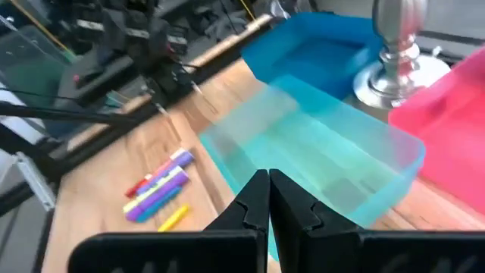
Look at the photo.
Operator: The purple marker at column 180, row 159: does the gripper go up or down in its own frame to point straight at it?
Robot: Down
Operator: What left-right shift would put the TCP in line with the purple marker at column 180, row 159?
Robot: Left by 5.3 in
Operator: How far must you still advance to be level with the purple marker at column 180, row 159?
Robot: About 12.6 in
